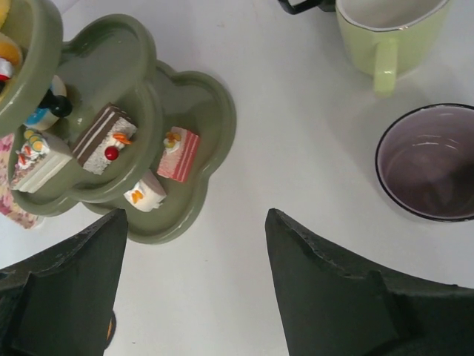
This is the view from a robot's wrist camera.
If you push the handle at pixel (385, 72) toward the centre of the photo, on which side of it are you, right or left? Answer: Right.
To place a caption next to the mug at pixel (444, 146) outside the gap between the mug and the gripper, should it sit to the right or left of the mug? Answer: Right.
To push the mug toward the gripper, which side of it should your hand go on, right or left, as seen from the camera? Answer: Right.
